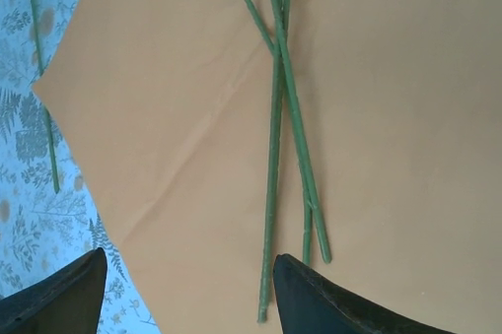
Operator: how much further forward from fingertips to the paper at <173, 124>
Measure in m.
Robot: ~0.219 meters.
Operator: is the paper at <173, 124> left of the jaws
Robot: Yes.
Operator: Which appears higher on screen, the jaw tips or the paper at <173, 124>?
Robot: The paper at <173, 124>.
